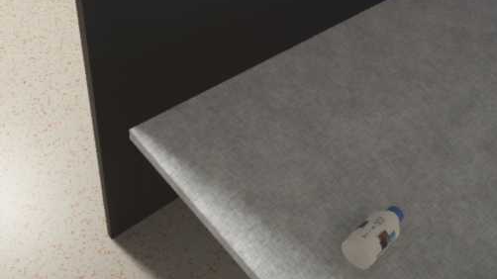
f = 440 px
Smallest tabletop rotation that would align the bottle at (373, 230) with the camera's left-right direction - 44°
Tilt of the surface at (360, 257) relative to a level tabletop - 90°
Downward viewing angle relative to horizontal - 51°
